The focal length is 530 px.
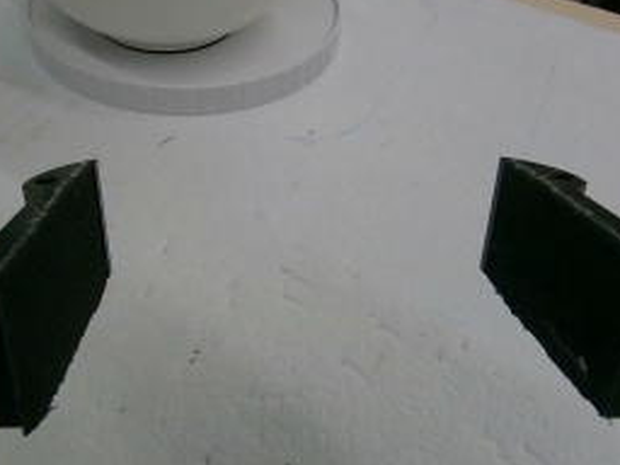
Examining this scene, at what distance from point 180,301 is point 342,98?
0.445ft

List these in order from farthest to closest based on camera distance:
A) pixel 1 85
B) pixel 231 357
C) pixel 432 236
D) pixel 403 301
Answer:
pixel 1 85, pixel 432 236, pixel 403 301, pixel 231 357

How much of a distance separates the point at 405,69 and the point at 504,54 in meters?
0.064

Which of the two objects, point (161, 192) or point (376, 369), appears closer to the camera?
point (376, 369)

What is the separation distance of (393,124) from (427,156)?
0.078 feet

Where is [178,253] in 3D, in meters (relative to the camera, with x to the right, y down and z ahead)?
(-0.047, 0.007, 0.185)

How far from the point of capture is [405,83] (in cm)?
27.2

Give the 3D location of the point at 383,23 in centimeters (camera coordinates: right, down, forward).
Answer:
(4.2, -12.2, 31.0)

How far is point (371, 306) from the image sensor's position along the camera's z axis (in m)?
0.183

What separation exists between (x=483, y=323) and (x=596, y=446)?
4.6 cm

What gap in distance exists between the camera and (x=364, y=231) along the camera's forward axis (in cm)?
20.4

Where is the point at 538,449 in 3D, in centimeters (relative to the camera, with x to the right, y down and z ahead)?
(6.5, 6.2, 16.0)

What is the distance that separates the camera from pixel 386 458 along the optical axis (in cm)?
15.1

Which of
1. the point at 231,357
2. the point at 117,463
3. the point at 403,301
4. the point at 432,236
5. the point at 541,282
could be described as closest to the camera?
the point at 541,282

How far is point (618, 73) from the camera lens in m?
0.304

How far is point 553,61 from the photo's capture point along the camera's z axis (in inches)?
11.98

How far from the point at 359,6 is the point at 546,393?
0.243 m

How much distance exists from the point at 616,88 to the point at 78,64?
0.900ft

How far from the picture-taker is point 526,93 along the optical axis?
28.0 cm

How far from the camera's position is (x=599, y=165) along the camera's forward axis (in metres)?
0.249

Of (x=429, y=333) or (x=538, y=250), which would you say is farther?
(x=429, y=333)

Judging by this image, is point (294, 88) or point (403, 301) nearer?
point (403, 301)

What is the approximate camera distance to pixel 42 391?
0.077m
